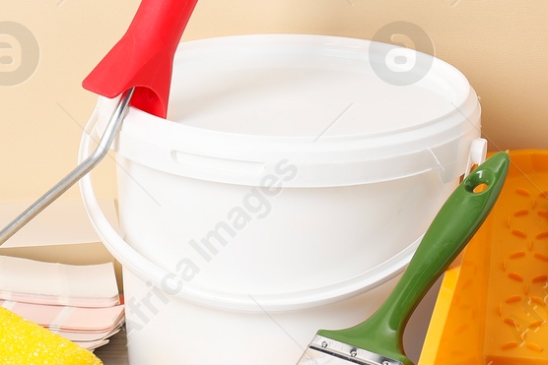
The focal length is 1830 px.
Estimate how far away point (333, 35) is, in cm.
102.2
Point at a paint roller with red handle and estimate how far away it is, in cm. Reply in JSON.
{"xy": [128, 86], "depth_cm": 90.0}
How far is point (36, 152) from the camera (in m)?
1.077
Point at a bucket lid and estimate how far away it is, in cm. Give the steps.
Pixel: (307, 112)
Opposite edges: (107, 106), (477, 109)
Size in pixels = sqrt((477 - 107)**2 + (109 - 106)**2) = 370 px
Real size ~ 18.7 cm
Depth = focal length * real size / size in pixels = 1830 * 18.7 / 370 = 92.5 cm
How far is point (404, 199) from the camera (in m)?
0.897
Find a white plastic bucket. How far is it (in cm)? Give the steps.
Pixel: (275, 199)
Opposite edges: (130, 347), (420, 54)
Size in pixels = sqrt((420 - 130)**2 + (347 - 54)**2) = 412 px
Real size ~ 20.5 cm
Depth = focal length * real size / size in pixels = 1830 * 20.5 / 412 = 91.1 cm
